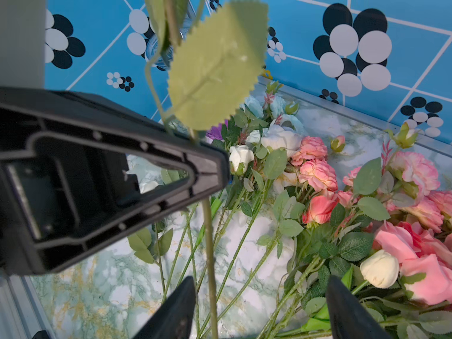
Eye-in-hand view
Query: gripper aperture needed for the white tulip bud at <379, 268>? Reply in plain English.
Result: 43 millimetres wide.
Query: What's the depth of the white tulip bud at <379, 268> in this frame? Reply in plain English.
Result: Close to 246 millimetres.
